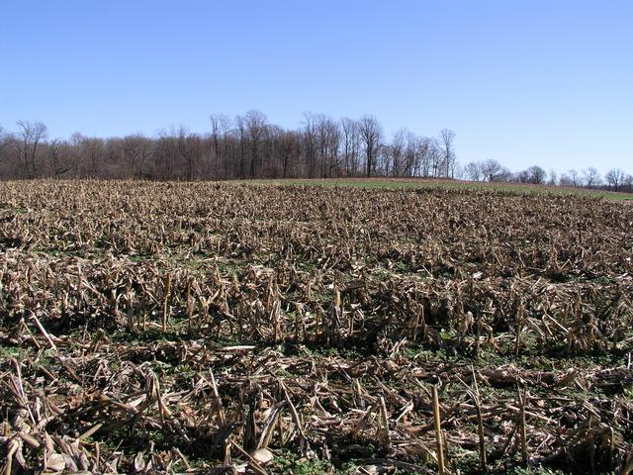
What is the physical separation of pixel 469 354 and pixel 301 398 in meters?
2.32

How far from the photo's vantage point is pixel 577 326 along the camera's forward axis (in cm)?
568

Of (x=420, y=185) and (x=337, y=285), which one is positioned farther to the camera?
(x=420, y=185)

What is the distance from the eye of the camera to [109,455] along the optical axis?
3383 millimetres

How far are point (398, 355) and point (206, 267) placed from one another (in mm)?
4839

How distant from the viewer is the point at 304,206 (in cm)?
2020

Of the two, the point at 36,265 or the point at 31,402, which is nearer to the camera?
the point at 31,402

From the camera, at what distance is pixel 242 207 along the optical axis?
743 inches

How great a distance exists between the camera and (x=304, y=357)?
5238 mm

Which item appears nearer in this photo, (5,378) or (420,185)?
(5,378)

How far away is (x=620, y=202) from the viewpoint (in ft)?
100

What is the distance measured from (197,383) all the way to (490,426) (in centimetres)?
246

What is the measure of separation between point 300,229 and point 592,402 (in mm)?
10152

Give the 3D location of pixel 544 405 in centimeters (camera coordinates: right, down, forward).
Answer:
(198, 145, 427)

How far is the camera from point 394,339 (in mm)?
5680

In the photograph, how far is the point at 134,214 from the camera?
1647 centimetres

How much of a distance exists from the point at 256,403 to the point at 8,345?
10.8 feet

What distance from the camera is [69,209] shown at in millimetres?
17078

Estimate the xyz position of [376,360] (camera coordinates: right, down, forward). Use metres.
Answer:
(0.60, 1.23, 4.90)

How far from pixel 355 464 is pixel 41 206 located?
1808 cm

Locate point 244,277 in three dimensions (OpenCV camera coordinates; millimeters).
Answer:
(-1138, 635, 7812)

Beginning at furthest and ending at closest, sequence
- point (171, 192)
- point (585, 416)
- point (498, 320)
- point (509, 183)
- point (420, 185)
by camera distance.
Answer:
point (509, 183) → point (420, 185) → point (171, 192) → point (498, 320) → point (585, 416)

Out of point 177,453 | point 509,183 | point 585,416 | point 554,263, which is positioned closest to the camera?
point 177,453
